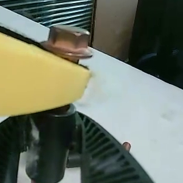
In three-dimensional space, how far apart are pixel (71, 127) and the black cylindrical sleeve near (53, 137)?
0.9 centimeters

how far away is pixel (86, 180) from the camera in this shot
8.8 centimeters

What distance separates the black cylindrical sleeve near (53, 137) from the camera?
11.8 centimeters

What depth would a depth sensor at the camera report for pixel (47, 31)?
57.8 centimeters

